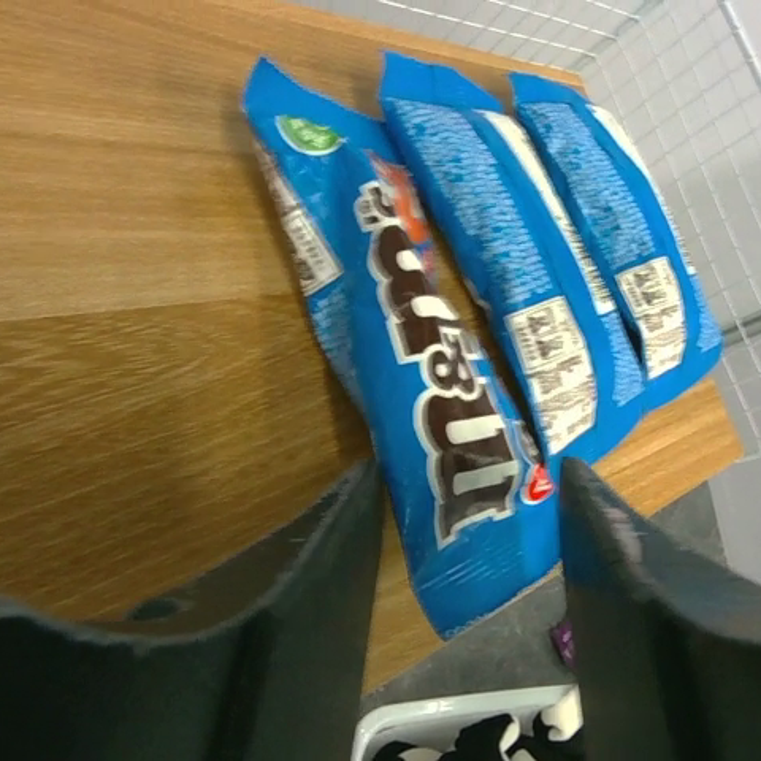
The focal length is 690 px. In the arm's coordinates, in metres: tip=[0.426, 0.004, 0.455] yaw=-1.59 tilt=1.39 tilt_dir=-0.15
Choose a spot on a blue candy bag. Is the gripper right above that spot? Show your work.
Blue candy bag: at (541, 292)
Spot straight below the gripper: (462, 469)
Offset right in the image ≈ 0.033 m
Offset up in the image ≈ 0.063 m
Image right, in the arm's axes = (cos(yaw), sin(yaw)) = (cos(-1.59), sin(-1.59)) = (-0.019, -1.000)
Image up, in the arm's axes = (-sin(yaw), cos(yaw)) = (1.000, -0.019)
Move = offset right × image right + offset up × image up = 0.033 × (-0.019, -1.000) + 0.063 × (1.000, -0.019) = (0.062, -0.034) m
Goal = tip + move = (0.426, 0.004) + (0.062, -0.034) = (0.488, -0.030) m
Distance to move = √(0.062² + (-0.034)²) = 0.071 m
Lined up (within 0.02 m)? 0.071 ≥ 0.02, so no
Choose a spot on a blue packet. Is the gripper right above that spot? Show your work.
Blue packet: at (592, 159)
Spot straight below the gripper: (462, 469)
Offset right in the image ≈ 0.065 m
Offset up in the image ≈ 0.137 m
Image right, in the arm's axes = (cos(yaw), sin(yaw)) = (cos(-1.59), sin(-1.59)) = (-0.019, -1.000)
Image up, in the arm's axes = (-sin(yaw), cos(yaw)) = (1.000, -0.019)
Move = offset right × image right + offset up × image up = 0.065 × (-0.019, -1.000) + 0.137 × (1.000, -0.019) = (0.136, -0.068) m
Goal = tip + move = (0.426, 0.004) + (0.136, -0.068) = (0.562, -0.064) m
Distance to move = √(0.136² + (-0.068)²) = 0.152 m
Lined up (within 0.02 m)? 0.152 ≥ 0.02, so no
